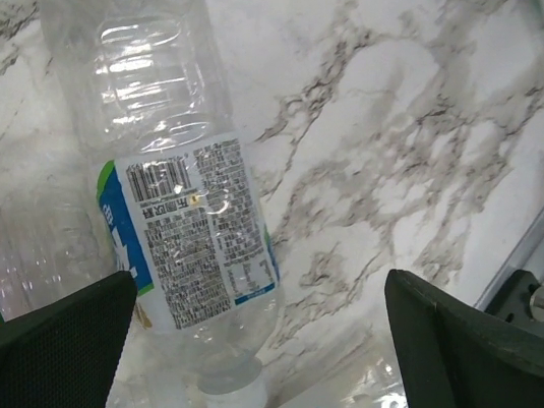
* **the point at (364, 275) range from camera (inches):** 11.2
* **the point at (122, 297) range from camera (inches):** 5.5
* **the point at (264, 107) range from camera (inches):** 9.9
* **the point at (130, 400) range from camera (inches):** 9.0
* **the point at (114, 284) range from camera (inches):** 5.2
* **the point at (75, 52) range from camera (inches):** 8.2
